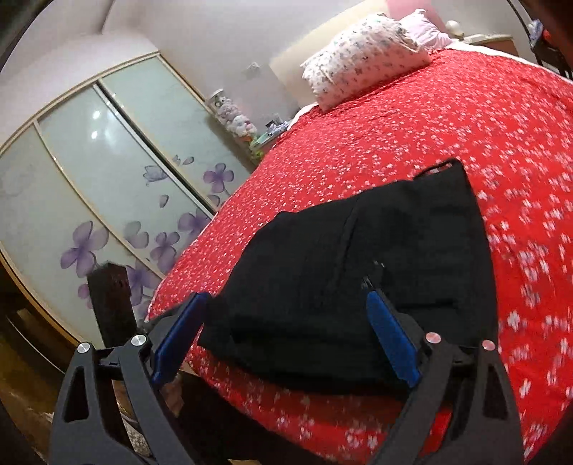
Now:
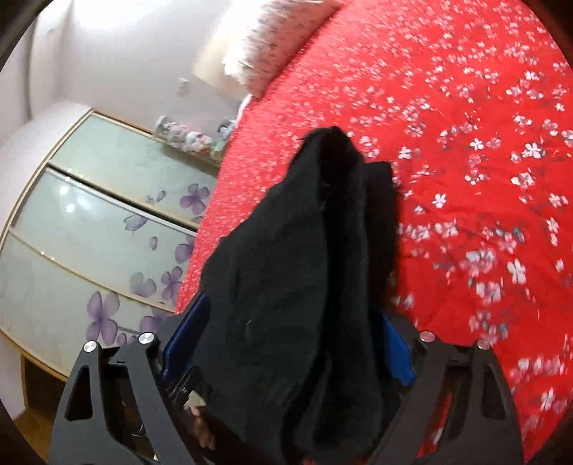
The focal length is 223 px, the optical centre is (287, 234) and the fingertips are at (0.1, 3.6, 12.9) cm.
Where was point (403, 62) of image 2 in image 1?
[485, 137]
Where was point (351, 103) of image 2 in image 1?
[438, 149]
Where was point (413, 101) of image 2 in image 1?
[489, 165]
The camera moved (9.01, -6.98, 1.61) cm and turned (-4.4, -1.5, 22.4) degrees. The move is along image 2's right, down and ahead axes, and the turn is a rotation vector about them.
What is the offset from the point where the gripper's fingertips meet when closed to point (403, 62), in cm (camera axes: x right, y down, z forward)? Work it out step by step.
Same point in image 1: (485, 137)
Lens distortion: too large to triangulate
Estimated depth ≈ 16.3 cm
Right of the camera ≈ 12.6 cm
Down from the camera ≈ -18.8 cm
Offset = (right, down, depth) − fingertips = (12.6, -18.8, 16.3) − (0.1, 3.6, 12.9) = (12.5, -22.4, 3.4) cm
If I closed now, would that point be between the fingertips? no
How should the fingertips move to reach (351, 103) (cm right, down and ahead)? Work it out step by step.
Same point in image 1: (438, 149)
Lens distortion: too large to triangulate
Estimated depth ≈ 24.0 cm
Right of the camera ≈ 8.1 cm
Down from the camera ≈ -16.7 cm
Offset = (right, down, depth) − fingertips = (8.1, -16.7, 24.0) − (0.1, 3.6, 12.9) = (8.0, -20.3, 11.1) cm
If I closed now, would that point be between the fingertips? no
